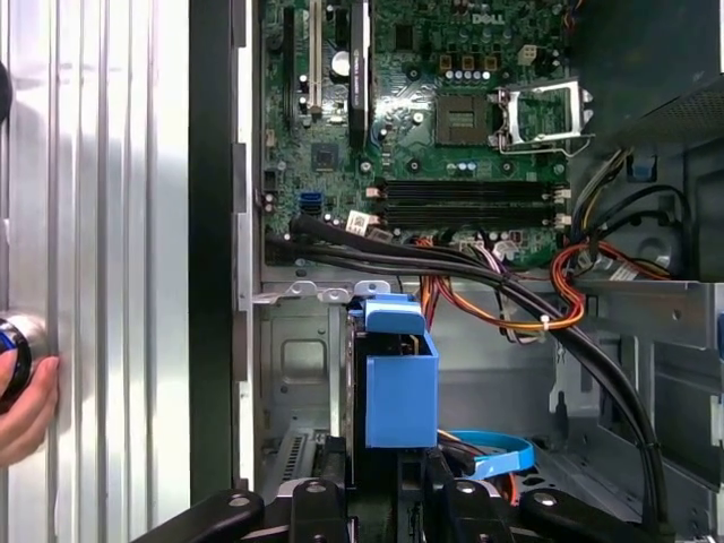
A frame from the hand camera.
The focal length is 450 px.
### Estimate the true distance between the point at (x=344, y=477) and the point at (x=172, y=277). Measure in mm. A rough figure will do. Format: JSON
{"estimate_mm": 293}

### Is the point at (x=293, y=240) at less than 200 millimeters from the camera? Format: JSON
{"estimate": false}

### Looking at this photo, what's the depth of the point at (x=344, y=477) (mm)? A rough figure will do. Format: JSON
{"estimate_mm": 121}

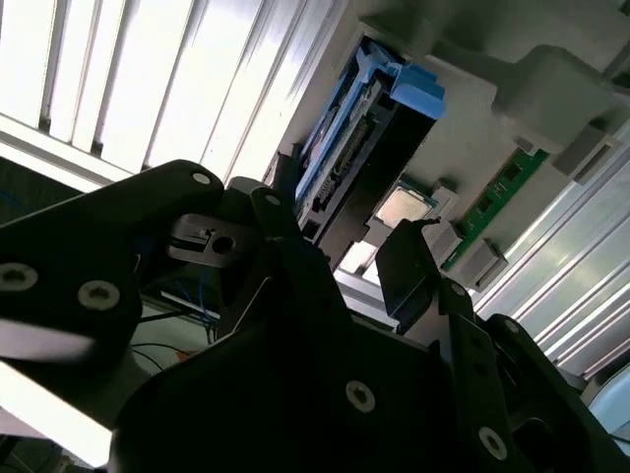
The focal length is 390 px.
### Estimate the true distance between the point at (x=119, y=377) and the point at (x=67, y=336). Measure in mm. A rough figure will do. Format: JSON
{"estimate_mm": 12}

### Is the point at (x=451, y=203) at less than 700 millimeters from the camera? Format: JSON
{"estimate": true}

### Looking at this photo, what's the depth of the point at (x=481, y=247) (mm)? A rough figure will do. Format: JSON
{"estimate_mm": 317}

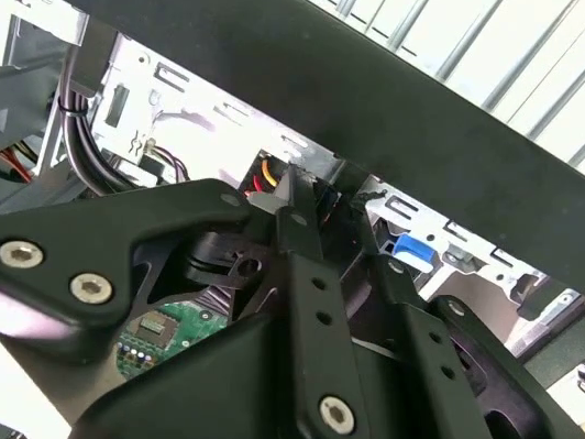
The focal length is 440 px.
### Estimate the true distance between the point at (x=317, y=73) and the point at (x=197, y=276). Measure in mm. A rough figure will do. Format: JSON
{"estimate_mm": 73}

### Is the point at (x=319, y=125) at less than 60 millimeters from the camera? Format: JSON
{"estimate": false}

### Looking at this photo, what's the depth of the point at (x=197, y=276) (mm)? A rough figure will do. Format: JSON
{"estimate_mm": 105}

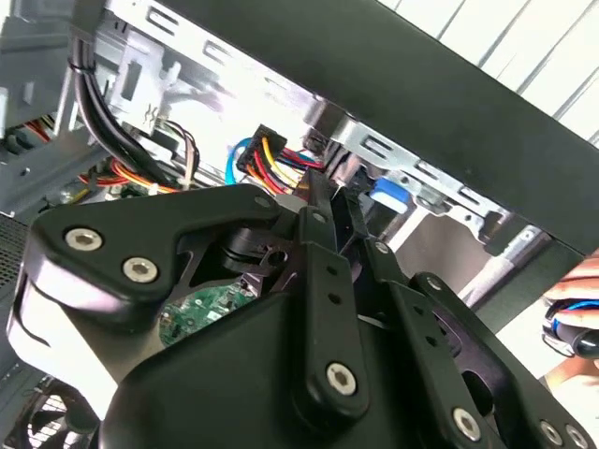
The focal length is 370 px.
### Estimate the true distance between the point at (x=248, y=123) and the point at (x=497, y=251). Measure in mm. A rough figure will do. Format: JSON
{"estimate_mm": 224}

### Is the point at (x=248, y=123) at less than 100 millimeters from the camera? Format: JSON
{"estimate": false}

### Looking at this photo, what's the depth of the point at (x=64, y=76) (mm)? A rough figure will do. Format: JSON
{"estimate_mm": 274}

